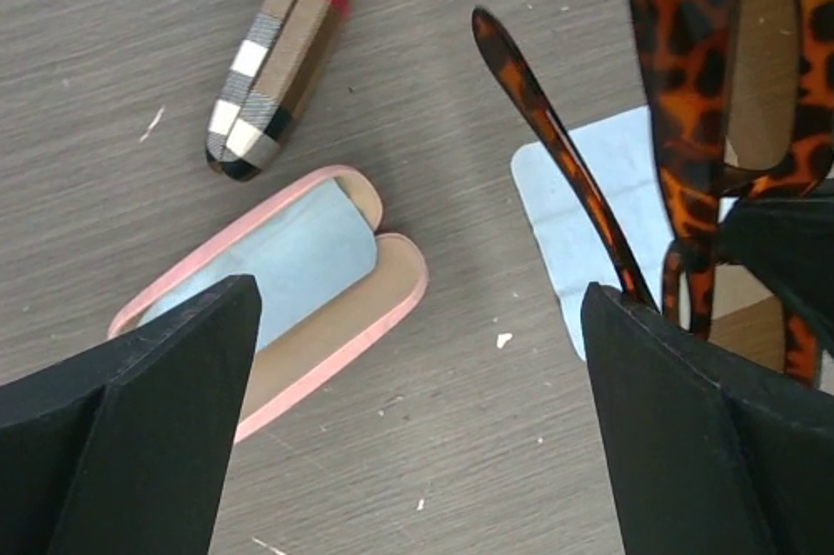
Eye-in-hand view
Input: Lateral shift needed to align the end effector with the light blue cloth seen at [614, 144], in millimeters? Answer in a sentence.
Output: The arm's lateral step to align the jaws with the light blue cloth seen at [614, 144] is 115 mm to the right.
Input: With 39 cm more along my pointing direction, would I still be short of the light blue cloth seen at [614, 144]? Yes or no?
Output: no
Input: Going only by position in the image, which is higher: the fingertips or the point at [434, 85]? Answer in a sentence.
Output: The point at [434, 85] is higher in the image.
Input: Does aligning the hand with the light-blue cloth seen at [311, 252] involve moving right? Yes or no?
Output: no
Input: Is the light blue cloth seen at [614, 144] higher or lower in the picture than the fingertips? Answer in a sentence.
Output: In the picture, the light blue cloth seen at [614, 144] appears higher than the fingertips.
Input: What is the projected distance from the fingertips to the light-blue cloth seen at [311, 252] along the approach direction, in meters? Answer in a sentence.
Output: The along-axis distance from the fingertips to the light-blue cloth seen at [311, 252] works out to 0.137 m.
